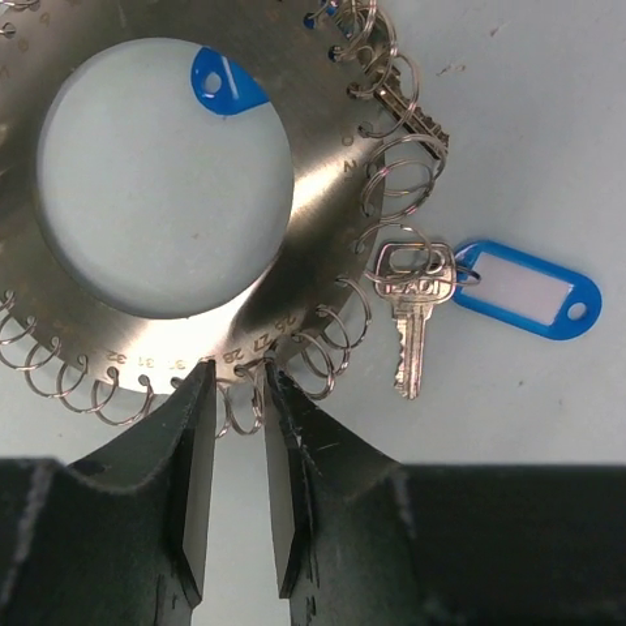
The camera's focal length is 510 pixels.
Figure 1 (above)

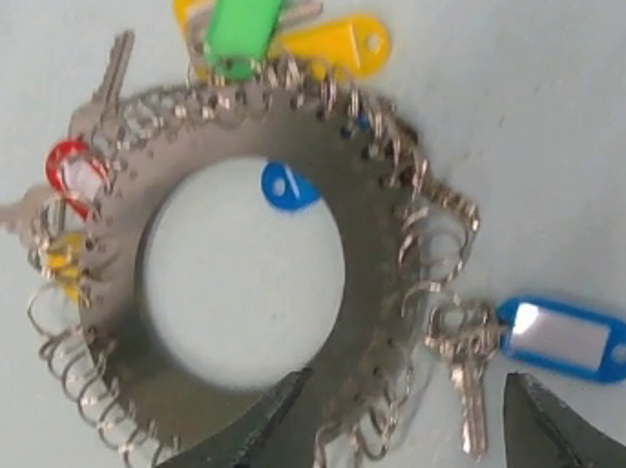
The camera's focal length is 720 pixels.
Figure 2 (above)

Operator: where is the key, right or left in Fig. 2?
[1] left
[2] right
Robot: 1
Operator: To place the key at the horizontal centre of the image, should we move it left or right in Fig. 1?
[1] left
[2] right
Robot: 1
